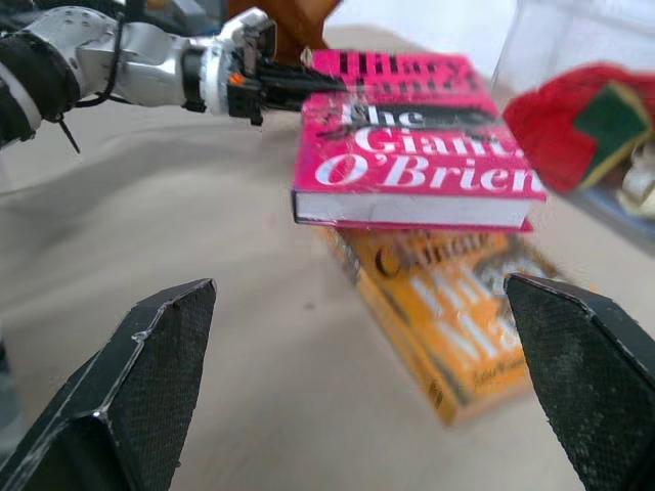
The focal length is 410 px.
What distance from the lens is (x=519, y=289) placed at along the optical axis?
9.5cm

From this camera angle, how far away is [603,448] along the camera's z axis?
0.067 meters

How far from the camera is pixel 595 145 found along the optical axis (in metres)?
0.406

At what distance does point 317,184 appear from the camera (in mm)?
240

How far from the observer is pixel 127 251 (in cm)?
31.7

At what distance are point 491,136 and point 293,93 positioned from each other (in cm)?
16.7

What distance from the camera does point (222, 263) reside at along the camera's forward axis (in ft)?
1.046

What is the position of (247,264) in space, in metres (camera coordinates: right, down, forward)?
(-0.062, 0.015, 0.321)

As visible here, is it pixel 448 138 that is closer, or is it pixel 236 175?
pixel 448 138

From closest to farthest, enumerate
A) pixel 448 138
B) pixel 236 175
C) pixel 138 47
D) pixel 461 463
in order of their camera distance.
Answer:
pixel 461 463, pixel 448 138, pixel 138 47, pixel 236 175

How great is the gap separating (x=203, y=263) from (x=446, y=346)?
19.1 centimetres

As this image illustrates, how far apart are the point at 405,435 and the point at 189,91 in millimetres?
324

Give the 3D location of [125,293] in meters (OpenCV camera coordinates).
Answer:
(-0.144, 0.034, 0.288)

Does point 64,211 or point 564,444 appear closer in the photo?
point 564,444

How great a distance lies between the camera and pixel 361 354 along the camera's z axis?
0.889 feet

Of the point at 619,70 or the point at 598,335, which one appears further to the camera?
the point at 619,70

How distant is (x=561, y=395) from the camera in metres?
0.078

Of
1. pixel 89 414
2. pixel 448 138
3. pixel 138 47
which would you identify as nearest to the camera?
pixel 89 414

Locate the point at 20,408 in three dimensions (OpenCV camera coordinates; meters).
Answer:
(-0.173, 0.092, 0.224)

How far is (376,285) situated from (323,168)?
91 millimetres

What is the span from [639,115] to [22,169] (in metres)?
0.588

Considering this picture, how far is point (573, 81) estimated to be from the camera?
0.408m

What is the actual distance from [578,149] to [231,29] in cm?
36.7
